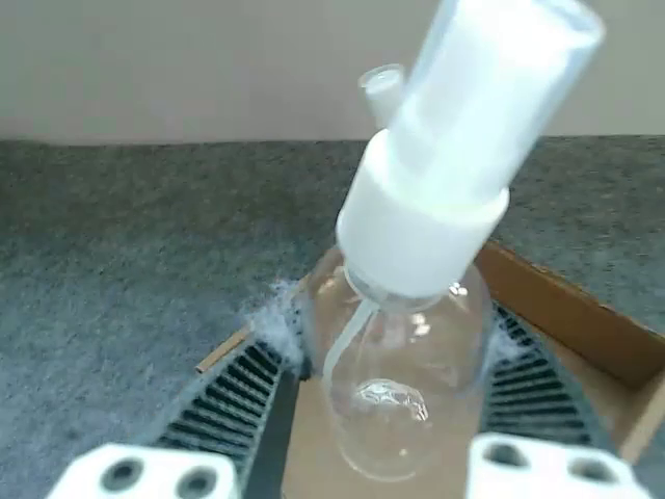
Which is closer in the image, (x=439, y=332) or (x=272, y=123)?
(x=439, y=332)

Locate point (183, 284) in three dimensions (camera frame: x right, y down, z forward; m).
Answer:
(-0.099, 0.024, 0.314)

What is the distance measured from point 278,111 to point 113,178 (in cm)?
15.5

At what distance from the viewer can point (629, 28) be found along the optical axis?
288 mm

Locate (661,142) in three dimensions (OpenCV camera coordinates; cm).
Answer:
(23.1, -7.4, 32.8)

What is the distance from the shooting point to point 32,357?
0.294 metres

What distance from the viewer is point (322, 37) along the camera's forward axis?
0.328m

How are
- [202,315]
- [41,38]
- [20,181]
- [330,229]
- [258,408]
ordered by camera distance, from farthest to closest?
1. [20,181]
2. [41,38]
3. [330,229]
4. [202,315]
5. [258,408]

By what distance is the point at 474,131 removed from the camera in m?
0.066

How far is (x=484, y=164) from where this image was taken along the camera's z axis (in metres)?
0.070

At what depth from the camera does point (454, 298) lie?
0.100 m

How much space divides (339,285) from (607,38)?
29.5cm

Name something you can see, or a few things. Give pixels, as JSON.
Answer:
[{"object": "clear bottle", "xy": [400, 399]}]

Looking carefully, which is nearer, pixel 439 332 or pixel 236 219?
pixel 439 332

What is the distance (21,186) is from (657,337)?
47.7cm

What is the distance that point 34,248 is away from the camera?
36.1 centimetres

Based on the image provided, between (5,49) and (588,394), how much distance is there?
479mm

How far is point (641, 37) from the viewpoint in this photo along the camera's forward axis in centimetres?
29.1
